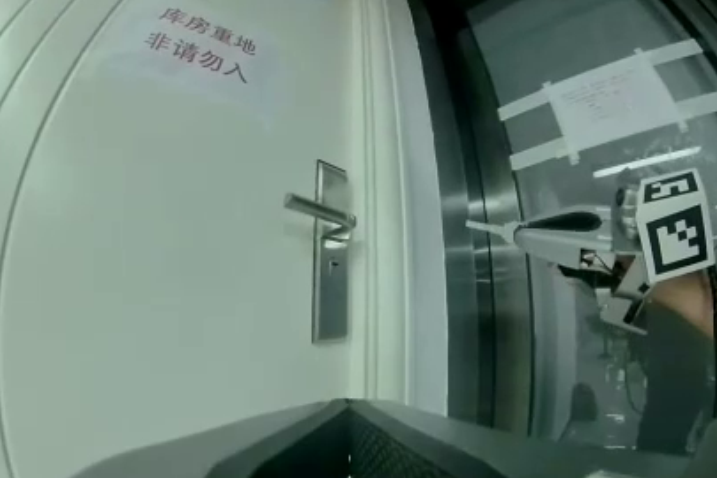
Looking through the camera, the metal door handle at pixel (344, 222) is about 439 mm away.
